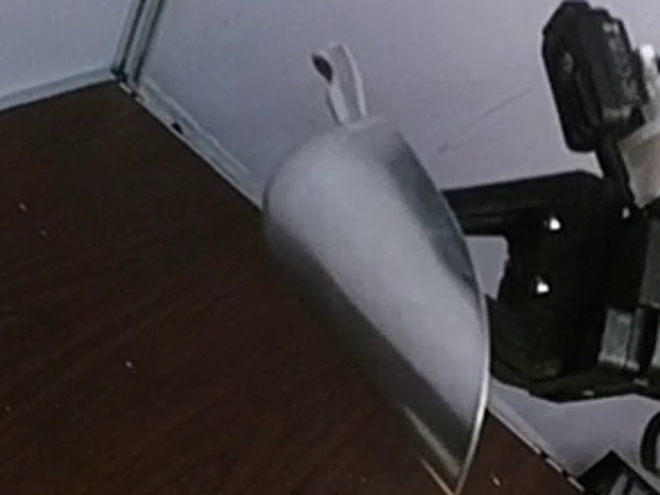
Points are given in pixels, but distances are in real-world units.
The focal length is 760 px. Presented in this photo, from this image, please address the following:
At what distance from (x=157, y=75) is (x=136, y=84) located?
32 mm

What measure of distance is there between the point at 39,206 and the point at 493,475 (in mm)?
476

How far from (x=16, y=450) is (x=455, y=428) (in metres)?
0.411

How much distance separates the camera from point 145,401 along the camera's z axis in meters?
0.559

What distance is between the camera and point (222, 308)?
0.661 m

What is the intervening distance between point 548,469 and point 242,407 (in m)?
0.302

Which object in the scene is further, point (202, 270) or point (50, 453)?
point (202, 270)

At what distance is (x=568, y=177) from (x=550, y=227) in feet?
0.057

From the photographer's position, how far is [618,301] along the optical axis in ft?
0.684

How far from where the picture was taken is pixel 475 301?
0.171 m

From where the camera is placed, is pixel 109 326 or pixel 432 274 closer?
pixel 432 274

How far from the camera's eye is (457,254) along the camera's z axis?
0.178 m

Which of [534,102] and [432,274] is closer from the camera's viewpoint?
[432,274]

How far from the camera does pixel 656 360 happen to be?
0.631 feet

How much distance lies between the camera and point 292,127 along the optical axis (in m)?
0.800

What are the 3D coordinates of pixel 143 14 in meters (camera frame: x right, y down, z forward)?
(-0.217, -0.272, 0.843)

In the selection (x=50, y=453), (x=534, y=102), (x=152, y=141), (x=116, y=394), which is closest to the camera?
(x=50, y=453)

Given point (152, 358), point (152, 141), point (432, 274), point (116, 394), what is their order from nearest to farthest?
point (432, 274) < point (116, 394) < point (152, 358) < point (152, 141)

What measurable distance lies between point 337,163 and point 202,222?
0.547m

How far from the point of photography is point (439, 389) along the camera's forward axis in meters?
0.168

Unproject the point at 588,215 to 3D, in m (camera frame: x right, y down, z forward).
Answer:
(0.081, -0.010, 0.228)

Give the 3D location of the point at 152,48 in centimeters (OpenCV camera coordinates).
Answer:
(-21.3, -23.9, 87.6)

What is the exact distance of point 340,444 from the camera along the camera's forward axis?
60.6cm
